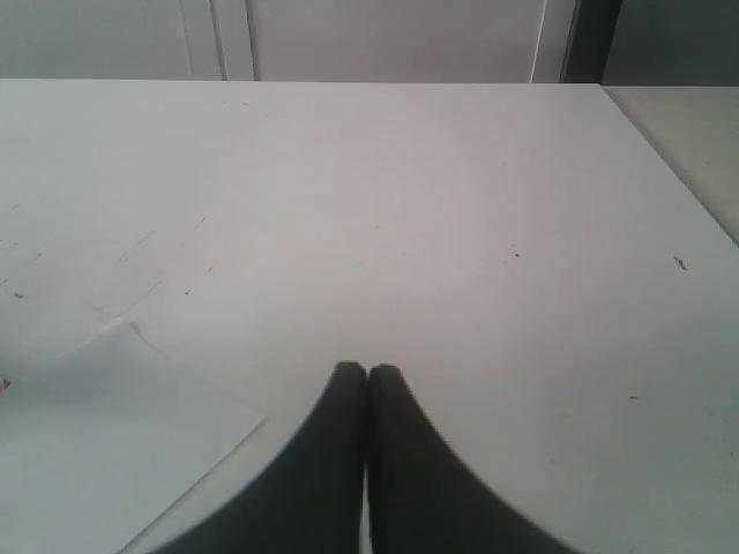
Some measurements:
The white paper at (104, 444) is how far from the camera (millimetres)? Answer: 295 mm.
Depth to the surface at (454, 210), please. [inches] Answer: 18.5 in.
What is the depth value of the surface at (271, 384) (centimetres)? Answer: 32.9 cm.
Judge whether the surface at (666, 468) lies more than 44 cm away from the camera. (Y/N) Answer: N.
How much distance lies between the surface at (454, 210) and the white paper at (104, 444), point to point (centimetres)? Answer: 30.1 cm.
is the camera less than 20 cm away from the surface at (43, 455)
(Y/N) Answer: N.
